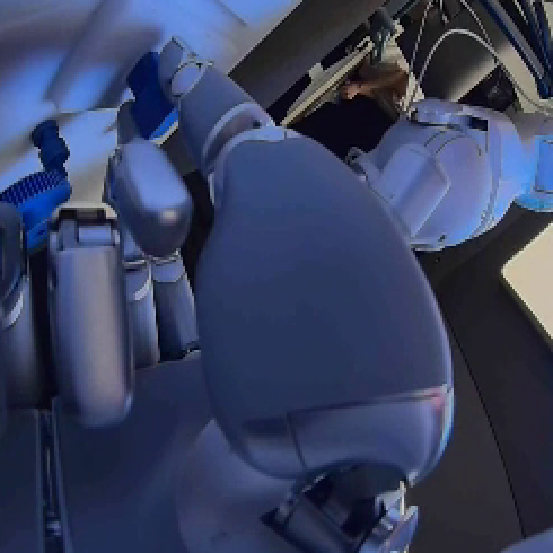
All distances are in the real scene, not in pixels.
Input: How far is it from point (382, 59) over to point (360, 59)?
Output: Roughly 15.5cm in a straight line.
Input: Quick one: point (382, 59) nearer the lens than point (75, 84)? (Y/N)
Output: N
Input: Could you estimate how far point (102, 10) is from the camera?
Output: 7.1cm, roughly.
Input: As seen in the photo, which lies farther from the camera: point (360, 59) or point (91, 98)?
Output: Point (360, 59) is deeper.
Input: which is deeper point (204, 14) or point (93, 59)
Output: Point (204, 14), by depth.
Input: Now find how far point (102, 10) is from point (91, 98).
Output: They're about 3.8cm apart.
